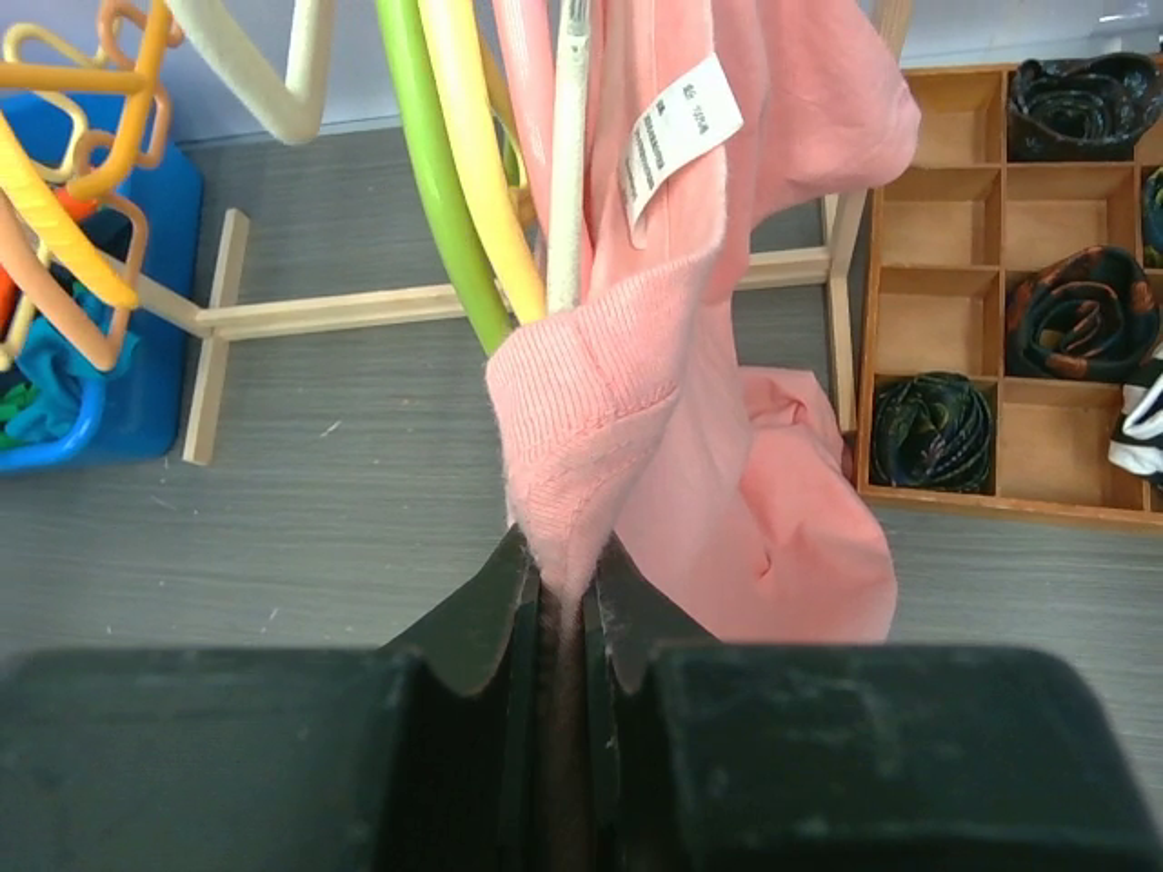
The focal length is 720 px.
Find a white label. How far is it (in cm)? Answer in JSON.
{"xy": [693, 117], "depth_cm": 14.0}
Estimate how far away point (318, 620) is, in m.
0.626
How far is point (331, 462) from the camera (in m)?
0.663
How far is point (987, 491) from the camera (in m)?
0.478
